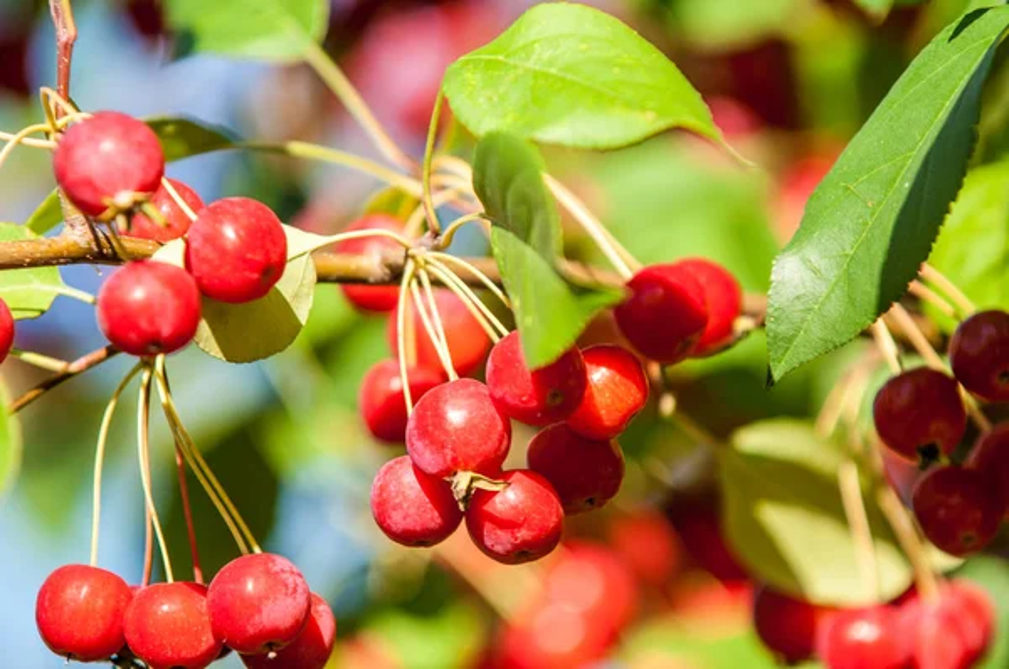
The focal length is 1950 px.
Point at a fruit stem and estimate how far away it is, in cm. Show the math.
Location: (101, 459)
Edge pixels: (91, 565), (137, 363)
Size in the image = √((137 − 91)² + (565 − 363)²) = 207 px
True size ≈ 2.6 cm
Distance from the camera = focal length × true size / size in the image = 1950 × 2.6 / 207 = 24.5 cm
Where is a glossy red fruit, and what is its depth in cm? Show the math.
Location: (108, 163)
Edge pixels: (56, 175), (162, 152)
Size in the image = √((162 − 56)² + (175 − 152)²) = 108 px
True size ≈ 1.1 cm
Distance from the camera = focal length × true size / size in the image = 1950 × 1.1 / 108 = 19.9 cm
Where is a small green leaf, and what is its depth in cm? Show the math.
Location: (544, 300)
Edge pixels: (493, 227), (572, 343)
Size in the image = √((572 − 493)² + (343 − 227)²) = 140 px
True size ≈ 1.4 cm
Distance from the camera = focal length × true size / size in the image = 1950 × 1.4 / 140 = 19.5 cm
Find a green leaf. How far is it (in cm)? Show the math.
Location: (256, 315)
Edge pixels: (195, 337), (315, 283)
Size in the image = √((315 − 195)² + (337 − 283)²) = 132 px
True size ≈ 1.5 cm
Distance from the camera = focal length × true size / size in the image = 1950 × 1.5 / 132 = 22.2 cm
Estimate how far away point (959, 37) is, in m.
0.216
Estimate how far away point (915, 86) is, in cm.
21.6
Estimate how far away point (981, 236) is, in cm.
29.1
